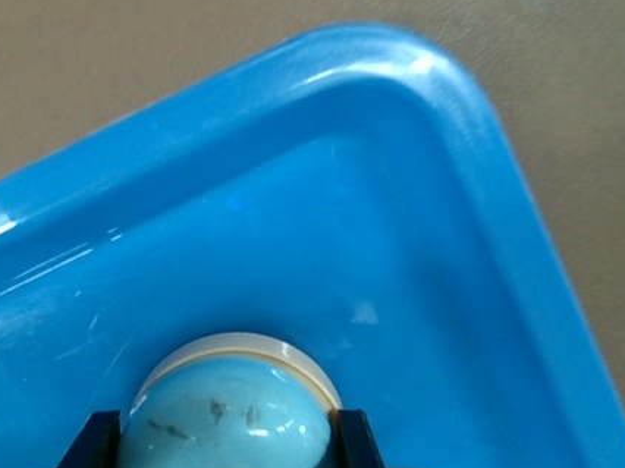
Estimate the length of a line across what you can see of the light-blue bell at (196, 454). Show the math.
True size: about 5.4 cm
Opposite edges: (118, 454), (335, 454)
Size in the image = 335 - 118 = 217 px
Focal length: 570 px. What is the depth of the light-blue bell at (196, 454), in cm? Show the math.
Depth = focal length * true size / size in the image = 570 * 5.4 / 217 = 14.2 cm
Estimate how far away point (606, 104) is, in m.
0.17
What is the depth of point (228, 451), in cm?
13.1
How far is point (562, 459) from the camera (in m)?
0.15
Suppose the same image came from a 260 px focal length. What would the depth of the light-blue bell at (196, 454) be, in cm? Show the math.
Depth = focal length * true size / size in the image = 260 * 5.4 / 217 = 6.5 cm
